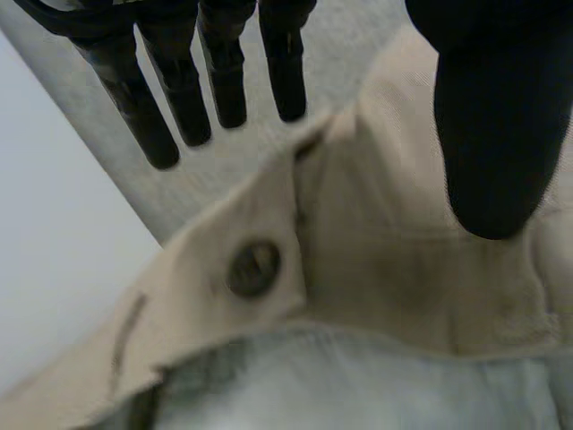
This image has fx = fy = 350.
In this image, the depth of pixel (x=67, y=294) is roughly 54.3 centimetres.
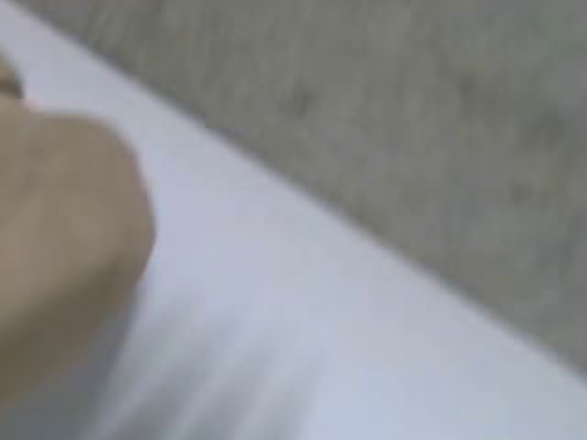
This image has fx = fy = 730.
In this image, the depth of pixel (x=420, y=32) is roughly 62.0 centimetres.
